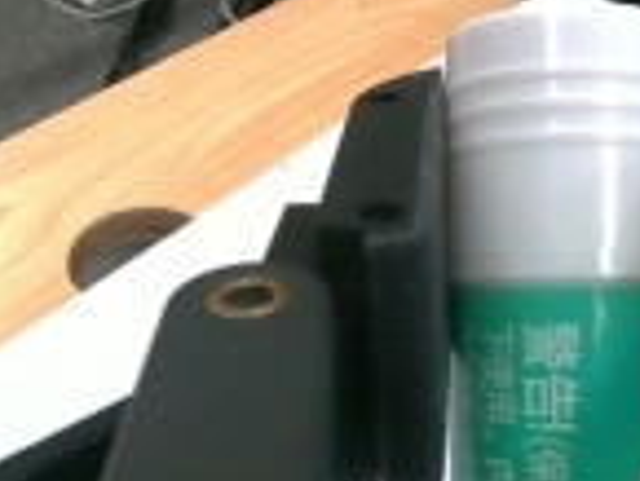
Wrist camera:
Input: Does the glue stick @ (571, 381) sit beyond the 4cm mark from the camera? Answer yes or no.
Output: Yes.
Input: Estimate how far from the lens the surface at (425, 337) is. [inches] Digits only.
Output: 3.2
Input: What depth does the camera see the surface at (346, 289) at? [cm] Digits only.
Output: 8.2
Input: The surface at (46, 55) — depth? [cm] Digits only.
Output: 151.0
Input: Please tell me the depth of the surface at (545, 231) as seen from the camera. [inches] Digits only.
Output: 3.6
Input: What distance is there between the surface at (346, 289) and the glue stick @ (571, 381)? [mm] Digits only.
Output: 24
